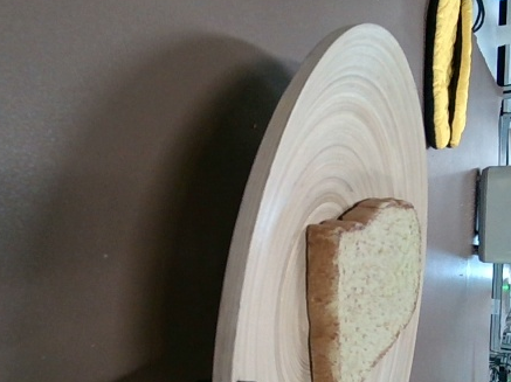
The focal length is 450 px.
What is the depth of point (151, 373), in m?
0.179
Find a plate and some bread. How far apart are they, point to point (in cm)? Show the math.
Plate: at (344, 143), depth ≈ 25.2 cm
Bread: at (364, 265), depth ≈ 26.5 cm
Offset across the image ≈ 7.0 cm
Depth offset = 26.5 - 25.2 = 1.3 cm
Total distance = √(offset across the image² + depth offset²) = √(7.0² + 1.3²) = 7.1 cm
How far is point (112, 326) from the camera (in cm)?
16.2
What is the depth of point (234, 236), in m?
0.149
